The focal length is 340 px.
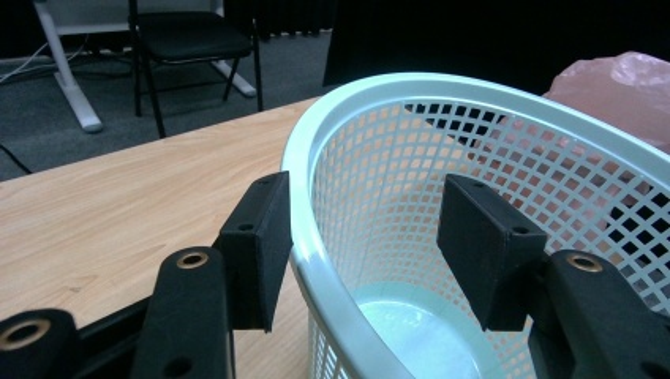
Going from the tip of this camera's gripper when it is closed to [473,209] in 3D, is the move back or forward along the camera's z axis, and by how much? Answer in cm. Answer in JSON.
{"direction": "back", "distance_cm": 2.5}

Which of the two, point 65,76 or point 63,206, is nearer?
point 63,206

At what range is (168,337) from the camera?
0.170 feet

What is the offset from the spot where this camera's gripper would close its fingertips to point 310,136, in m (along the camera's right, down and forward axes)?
(-0.021, -0.033, 0.052)

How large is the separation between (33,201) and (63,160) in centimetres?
112.2

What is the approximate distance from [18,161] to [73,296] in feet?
4.13

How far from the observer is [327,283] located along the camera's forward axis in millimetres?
91

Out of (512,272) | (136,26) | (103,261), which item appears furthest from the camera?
(136,26)

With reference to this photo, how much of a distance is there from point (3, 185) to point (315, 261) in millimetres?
521

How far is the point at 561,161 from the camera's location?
229 millimetres

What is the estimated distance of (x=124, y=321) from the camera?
0.209 ft

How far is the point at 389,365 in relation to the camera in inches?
3.01

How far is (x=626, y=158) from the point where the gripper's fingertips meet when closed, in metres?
0.19

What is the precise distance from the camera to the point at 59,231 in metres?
0.39

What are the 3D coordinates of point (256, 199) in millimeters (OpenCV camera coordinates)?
(-20, 2, 87)

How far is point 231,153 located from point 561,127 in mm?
449

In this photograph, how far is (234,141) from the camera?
0.57m

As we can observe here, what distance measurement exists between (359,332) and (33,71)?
7.141 ft

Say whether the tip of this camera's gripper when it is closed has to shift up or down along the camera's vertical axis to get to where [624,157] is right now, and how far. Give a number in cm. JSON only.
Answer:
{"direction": "up", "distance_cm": 2.7}

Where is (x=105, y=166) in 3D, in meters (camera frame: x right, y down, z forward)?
(-0.321, -0.033, 0.475)

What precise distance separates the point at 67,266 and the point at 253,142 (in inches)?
12.09

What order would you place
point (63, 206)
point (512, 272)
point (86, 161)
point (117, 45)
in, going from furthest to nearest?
point (117, 45) → point (86, 161) → point (63, 206) → point (512, 272)

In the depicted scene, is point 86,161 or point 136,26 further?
point 136,26

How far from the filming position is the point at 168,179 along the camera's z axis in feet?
1.57

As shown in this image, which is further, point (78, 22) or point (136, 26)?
point (78, 22)

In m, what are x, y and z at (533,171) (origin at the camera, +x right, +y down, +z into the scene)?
(0.138, -0.013, 0.238)

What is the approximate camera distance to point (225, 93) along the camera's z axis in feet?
5.74
